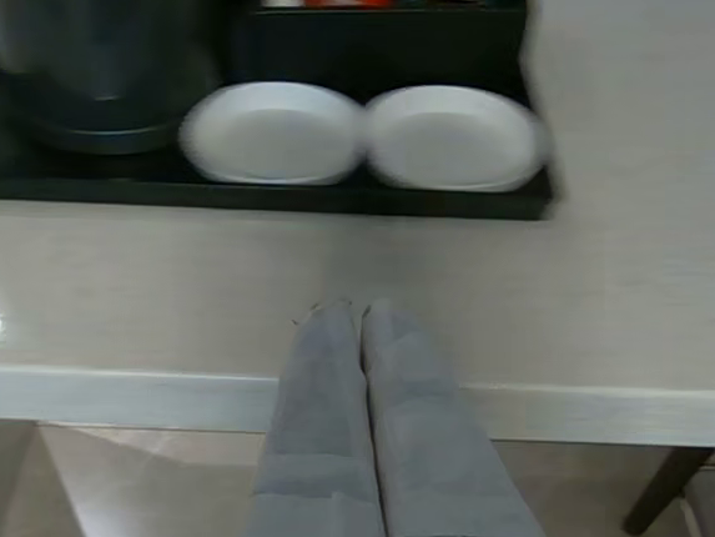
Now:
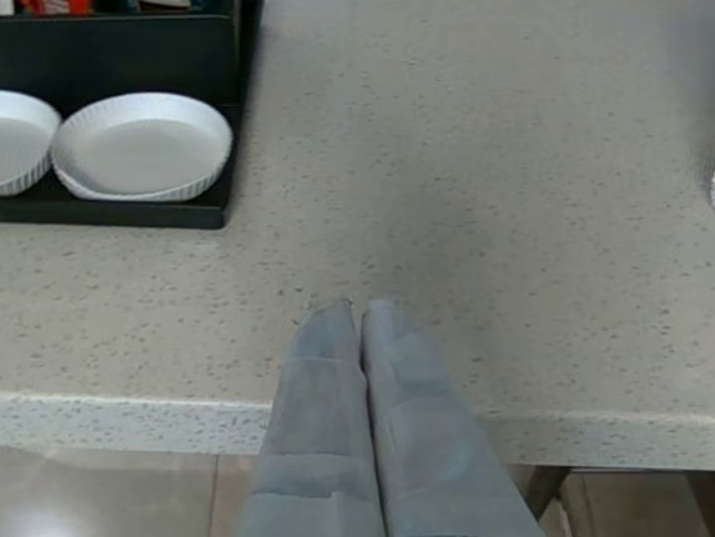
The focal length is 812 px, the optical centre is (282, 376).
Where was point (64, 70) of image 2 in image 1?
[351, 62]
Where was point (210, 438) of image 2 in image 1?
[580, 427]
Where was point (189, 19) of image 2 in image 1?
[481, 13]
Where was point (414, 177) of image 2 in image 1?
[711, 171]
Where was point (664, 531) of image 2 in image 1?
out of view
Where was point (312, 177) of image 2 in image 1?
[609, 171]
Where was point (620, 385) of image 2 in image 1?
out of view
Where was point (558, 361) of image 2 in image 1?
out of view
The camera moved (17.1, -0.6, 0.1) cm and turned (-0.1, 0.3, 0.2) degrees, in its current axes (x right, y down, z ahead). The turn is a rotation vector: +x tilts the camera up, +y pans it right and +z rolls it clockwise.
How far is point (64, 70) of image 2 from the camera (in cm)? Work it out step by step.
Same point in image 1: (351, 62)
Lens distortion: small
With the camera's turn undone = (351, 62) rotated by (0.1, -0.3, -0.2) degrees = (346, 60)
Disparity in x = 346 − 64 = 282 px
Pixels from centre = 346 − 282 = 64 px
Depth = (focal length × move right − pixels from centre × move ahead) / disparity = (812 × 17.1 − 64 × 0.1) / 282 = (13885.2 − 6.4) / 282 = 13878.8 / 282 = 49.2 cm
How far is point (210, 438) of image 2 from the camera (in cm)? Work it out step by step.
Same point in image 1: (580, 427)
Lens distortion: small
With the camera's turn undone = (580, 427) rotated by (0.1, -0.3, -0.2) degrees = (575, 424)
Disparity in x = 575 − 210 = 365 px
Pixels from centre = 575 − 282 = 293 px
Depth = (focal length × move right − pixels from centre × move ahead) / disparity = (812 × 17.1 − 293 × 0.1) / 365 = (13885.2 − 29.3) / 365 = 13855.9 / 365 = 38.0 cm
